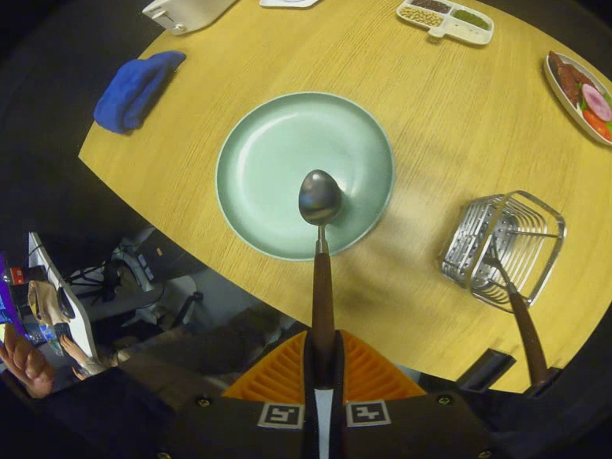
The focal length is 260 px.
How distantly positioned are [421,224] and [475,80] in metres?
0.249

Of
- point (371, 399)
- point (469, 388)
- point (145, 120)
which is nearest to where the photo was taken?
point (371, 399)

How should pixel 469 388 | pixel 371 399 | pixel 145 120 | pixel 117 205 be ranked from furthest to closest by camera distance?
pixel 117 205 → pixel 145 120 → pixel 469 388 → pixel 371 399

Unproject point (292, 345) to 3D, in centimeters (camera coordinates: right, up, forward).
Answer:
(-0.7, -6.9, 12.3)

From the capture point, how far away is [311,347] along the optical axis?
4.88 inches

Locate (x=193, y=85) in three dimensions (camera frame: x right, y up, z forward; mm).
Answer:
(-197, 284, 349)

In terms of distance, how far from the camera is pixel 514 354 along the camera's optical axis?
0.227m

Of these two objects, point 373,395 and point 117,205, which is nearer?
point 373,395

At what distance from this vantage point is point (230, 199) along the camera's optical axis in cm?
31.1

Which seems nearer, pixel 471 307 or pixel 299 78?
pixel 471 307

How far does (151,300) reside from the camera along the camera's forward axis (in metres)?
1.391

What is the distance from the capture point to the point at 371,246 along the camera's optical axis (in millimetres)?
284

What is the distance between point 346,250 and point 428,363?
8.19 inches

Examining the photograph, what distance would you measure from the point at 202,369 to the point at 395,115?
1.829ft

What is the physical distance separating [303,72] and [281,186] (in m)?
0.196

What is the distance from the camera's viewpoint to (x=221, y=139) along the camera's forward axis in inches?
13.01

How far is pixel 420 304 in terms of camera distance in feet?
0.885

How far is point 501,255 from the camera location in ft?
0.772

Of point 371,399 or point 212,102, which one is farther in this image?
point 212,102

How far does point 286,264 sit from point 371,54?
0.352 m

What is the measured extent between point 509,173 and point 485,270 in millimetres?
138

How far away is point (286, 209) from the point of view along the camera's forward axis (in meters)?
0.304

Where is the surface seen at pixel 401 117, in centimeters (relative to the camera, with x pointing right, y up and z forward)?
(11.3, 15.7, 27.0)
